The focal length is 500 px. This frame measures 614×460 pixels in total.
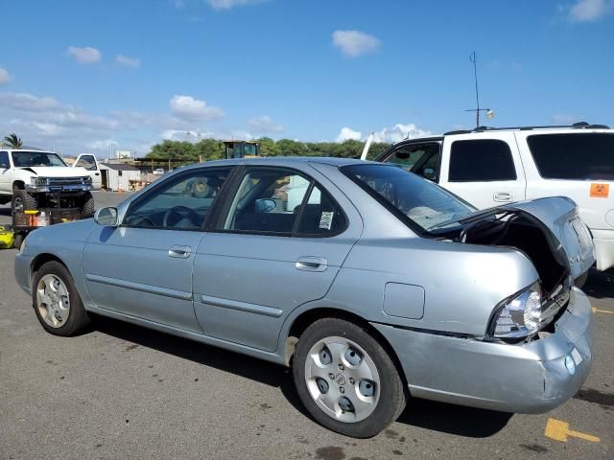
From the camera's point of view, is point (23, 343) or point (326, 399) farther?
point (23, 343)

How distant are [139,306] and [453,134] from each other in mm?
4542

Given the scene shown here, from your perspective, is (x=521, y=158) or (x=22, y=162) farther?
(x=22, y=162)

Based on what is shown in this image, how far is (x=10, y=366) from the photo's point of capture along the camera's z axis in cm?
394

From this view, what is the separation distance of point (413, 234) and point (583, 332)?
3.57ft

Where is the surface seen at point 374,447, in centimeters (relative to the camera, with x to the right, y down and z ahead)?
(38, 122, 282)

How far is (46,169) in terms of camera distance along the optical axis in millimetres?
13359

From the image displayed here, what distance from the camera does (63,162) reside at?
14.9m

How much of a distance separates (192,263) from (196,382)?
905 mm

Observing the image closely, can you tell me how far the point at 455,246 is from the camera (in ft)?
8.52

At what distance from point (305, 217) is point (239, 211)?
58cm

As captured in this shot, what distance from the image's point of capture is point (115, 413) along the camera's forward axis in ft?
10.5

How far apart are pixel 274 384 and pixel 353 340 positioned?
112 centimetres

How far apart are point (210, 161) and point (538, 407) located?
2799 millimetres

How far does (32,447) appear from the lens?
2824 mm

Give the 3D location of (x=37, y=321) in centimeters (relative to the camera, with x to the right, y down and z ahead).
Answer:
(-271, 92, 507)

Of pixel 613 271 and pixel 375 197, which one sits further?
pixel 613 271

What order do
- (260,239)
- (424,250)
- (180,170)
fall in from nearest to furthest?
(424,250), (260,239), (180,170)

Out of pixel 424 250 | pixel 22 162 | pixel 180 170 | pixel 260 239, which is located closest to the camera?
pixel 424 250

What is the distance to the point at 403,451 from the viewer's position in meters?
2.77

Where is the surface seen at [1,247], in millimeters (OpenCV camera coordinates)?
(-5836, 339, 9602)

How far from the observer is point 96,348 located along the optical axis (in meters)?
4.33

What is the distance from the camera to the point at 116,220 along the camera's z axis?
405cm
